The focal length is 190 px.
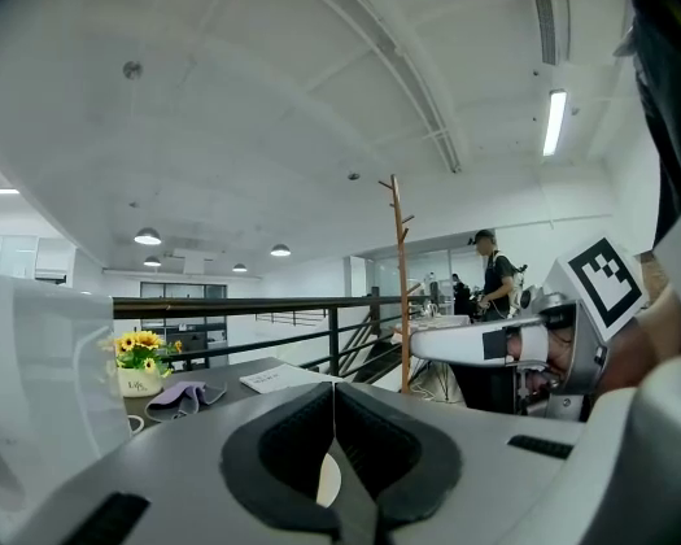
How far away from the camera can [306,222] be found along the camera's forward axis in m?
5.530

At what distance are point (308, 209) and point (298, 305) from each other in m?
4.424

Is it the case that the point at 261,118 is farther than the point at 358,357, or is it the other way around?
the point at 358,357

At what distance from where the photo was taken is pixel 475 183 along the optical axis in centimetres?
326.6

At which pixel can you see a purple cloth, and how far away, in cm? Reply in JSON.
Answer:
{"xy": [183, 396], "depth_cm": 31.5}

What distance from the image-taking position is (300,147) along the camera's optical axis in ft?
10.007

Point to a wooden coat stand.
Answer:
(404,284)

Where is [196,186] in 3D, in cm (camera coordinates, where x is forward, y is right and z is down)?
(339.4, -296.6, -186.6)

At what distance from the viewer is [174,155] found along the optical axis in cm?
249.8

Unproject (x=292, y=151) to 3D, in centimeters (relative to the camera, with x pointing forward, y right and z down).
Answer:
(311.4, -81.1, -212.9)

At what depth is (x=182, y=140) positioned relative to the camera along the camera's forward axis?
231.4cm

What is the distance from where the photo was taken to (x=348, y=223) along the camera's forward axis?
4.778 meters

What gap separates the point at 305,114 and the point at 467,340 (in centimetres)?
332.5

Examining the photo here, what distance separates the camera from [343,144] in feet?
10.106

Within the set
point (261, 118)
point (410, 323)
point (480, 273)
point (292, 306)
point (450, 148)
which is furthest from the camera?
point (480, 273)

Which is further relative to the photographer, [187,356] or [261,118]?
[261,118]

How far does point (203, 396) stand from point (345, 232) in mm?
4693

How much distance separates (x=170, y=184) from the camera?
3.086 m

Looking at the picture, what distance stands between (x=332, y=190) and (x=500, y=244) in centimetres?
360.6
